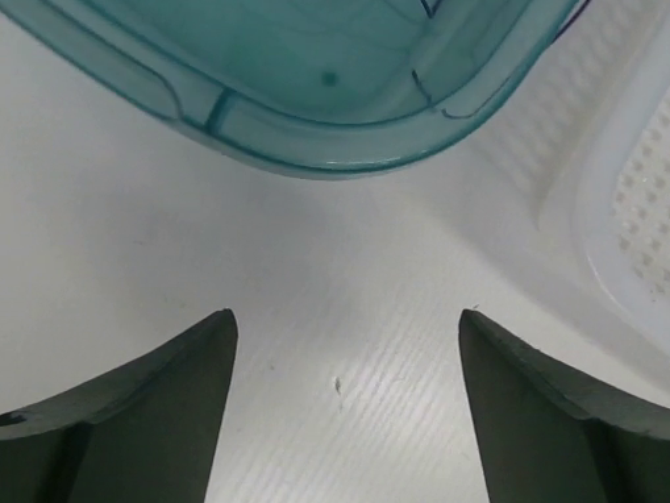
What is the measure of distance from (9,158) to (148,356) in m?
0.181

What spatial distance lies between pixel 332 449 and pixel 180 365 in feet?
0.551

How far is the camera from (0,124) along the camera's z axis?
23.7cm

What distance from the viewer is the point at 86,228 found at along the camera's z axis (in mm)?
240

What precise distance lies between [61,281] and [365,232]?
0.468ft

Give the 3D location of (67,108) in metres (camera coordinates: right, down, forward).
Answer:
(-0.122, -0.065, 0.241)

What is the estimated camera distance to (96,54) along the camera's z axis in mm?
170

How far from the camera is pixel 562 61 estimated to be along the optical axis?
27.0 centimetres

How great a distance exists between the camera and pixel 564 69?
0.884 feet

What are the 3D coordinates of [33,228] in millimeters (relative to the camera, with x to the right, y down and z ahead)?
(-137, -10, 237)

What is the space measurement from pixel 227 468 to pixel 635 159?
26.1 centimetres

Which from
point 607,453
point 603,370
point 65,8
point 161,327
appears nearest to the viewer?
point 607,453

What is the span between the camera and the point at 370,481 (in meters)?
0.252

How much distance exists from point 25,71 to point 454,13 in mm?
206

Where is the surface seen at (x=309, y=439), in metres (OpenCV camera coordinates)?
(-0.012, 0.091, 0.249)

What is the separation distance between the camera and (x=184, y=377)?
4.10 inches

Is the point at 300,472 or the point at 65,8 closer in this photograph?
the point at 65,8

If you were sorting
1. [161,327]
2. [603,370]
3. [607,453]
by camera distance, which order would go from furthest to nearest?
[603,370] → [161,327] → [607,453]

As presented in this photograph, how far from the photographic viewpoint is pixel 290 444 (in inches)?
9.75

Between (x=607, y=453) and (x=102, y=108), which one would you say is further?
(x=102, y=108)

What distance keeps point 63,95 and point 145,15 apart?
5.3cm

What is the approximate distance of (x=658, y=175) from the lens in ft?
0.888

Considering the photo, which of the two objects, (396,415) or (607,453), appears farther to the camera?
(396,415)
